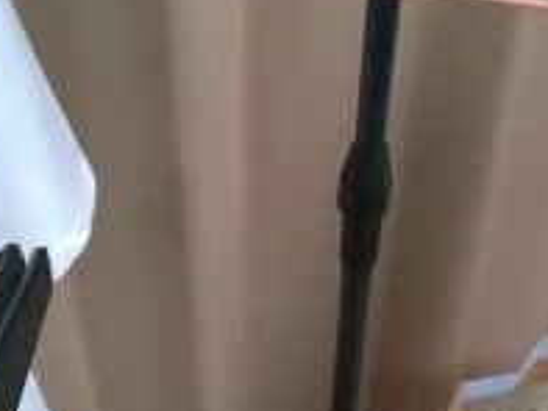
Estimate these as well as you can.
> Could you estimate how far the spot at 429,267 is from the camera?
1154 millimetres.
> Measure the straight-line distance from the spot at 429,267 to the spot at 477,134.
196 millimetres.
> How much distance separates the camera from the spot at 279,206?
968 millimetres.
> What is the true 3D distance from the spot at 435,187 to the spot at 279,206?
208 millimetres.
> What is the distance between the spot at 527,390 and the spot at 543,162, measured point to point?
288 millimetres.
> Estimate how far from the lens the spot at 435,187 is.
1065 millimetres.
